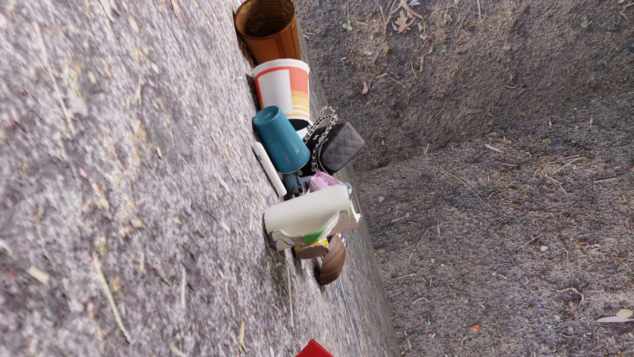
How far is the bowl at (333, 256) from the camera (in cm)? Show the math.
Opposite edges: (340, 233), (326, 284)
True size across the line of sight: about 12.1 cm
Apparent size = sqrt((340 - 326)^2 + (284 - 233)^2) = 53 px
Focal length: about 450 px
Distance = focal length * true size / apparent size = 450 * 12.1 / 53 = 102.7 cm
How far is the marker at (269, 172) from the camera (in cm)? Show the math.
Opposite edges: (254, 142), (284, 196)
True size across the line of sight: about 11.4 cm
Apparent size = sqrt((284 - 254)^2 + (196 - 142)^2) = 62 px
Distance = focal length * true size / apparent size = 450 * 11.4 / 62 = 82.7 cm
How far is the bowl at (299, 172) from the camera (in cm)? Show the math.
Opposite edges: (302, 129), (302, 183)
True size across the line of sight: about 13.2 cm
Apparent size = 183 - 129 = 54 px
Distance = focal length * true size / apparent size = 450 * 13.2 / 54 = 110.0 cm
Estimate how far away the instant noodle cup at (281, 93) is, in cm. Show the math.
Opposite edges: (295, 59), (295, 130)
True size across the line of sight: about 15.1 cm
Apparent size = 130 - 59 = 71 px
Distance = focal length * true size / apparent size = 450 * 15.1 / 71 = 95.7 cm
